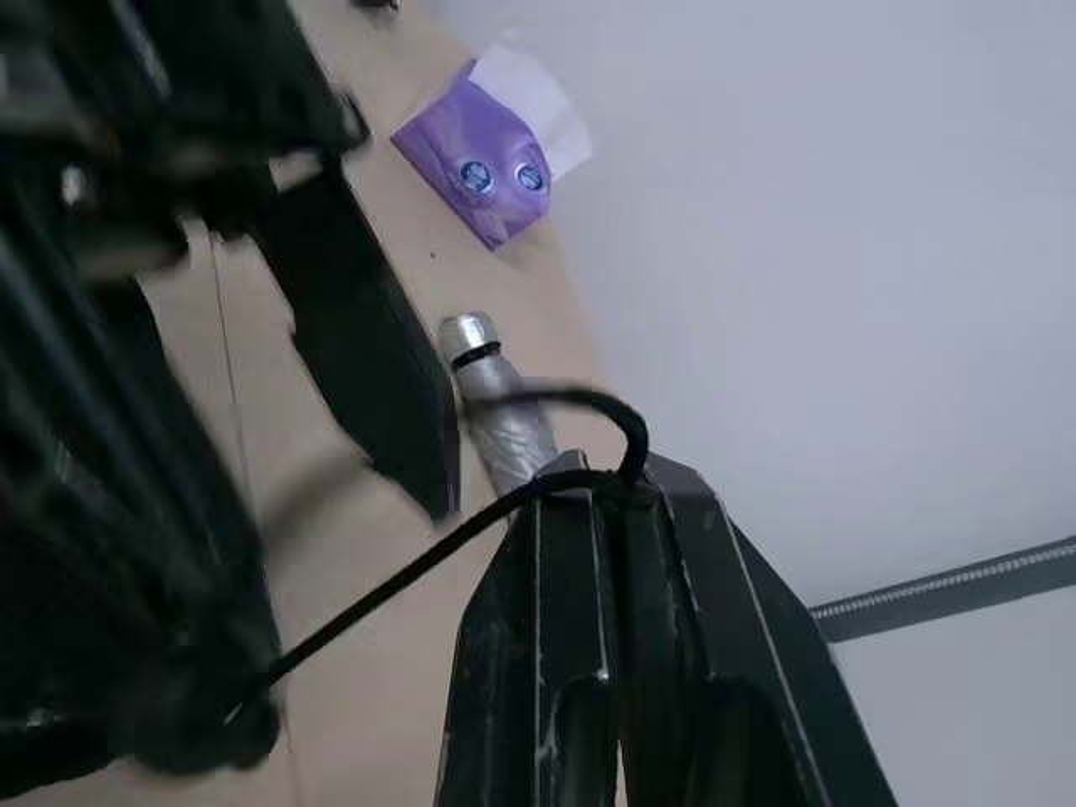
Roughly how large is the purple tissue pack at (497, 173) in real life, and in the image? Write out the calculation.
True span ≈ 10.6 cm
Edge pixels: (433, 102), (538, 218)
Apparent span = √((538 − 433)² + (218 − 102)²) = 156 px
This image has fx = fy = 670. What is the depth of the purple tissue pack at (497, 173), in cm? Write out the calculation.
Distance from the camera = focal length × true span / apparent span = 670 × 10.6 / 156 = 45.5 cm
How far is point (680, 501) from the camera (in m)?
0.076
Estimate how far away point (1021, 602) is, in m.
0.623
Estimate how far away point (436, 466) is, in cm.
12.8
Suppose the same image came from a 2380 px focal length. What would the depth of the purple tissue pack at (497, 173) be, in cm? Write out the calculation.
Distance from the camera = focal length × true span / apparent span = 2380 × 10.6 / 156 = 161.7 cm
